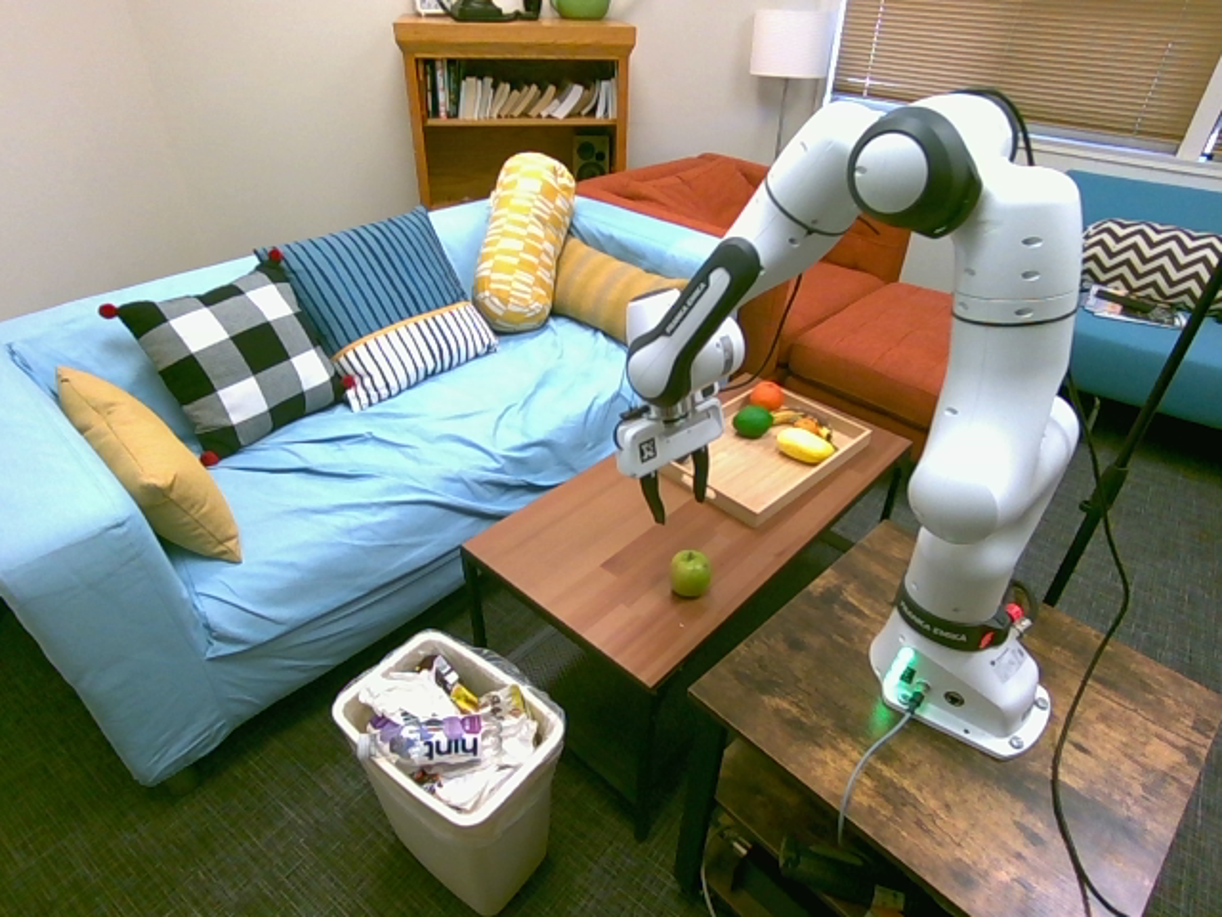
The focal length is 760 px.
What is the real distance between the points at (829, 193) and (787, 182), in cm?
4.6
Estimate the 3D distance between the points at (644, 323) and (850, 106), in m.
0.393
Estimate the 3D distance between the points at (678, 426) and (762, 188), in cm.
40.7
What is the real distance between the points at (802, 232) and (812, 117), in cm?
11.4
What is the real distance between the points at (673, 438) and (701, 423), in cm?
6.2
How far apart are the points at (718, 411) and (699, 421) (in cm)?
3.7
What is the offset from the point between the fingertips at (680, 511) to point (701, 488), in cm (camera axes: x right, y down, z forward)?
3.4, -3.7, 0.4
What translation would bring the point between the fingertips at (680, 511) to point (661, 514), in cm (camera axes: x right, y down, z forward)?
-3.3, 0.3, -4.1
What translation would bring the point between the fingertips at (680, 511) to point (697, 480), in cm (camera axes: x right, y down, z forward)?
2.8, -4.9, 0.5
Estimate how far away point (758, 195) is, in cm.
85.2
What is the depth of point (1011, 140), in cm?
74.6
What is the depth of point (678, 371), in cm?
95.2
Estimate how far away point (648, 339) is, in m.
0.964
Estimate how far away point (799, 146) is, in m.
0.791
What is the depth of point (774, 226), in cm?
83.9
